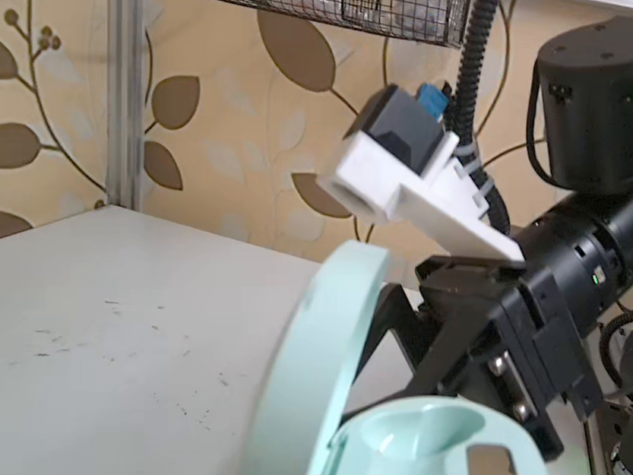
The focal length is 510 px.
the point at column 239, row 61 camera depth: 79.8 centimeters
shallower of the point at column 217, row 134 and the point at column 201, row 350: the point at column 201, row 350
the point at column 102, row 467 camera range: 39.9 centimeters
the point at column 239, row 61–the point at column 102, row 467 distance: 56.2 centimeters
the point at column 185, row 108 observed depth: 85.5 centimeters
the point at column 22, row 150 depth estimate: 75.6 centimeters
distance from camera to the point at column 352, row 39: 72.0 centimeters
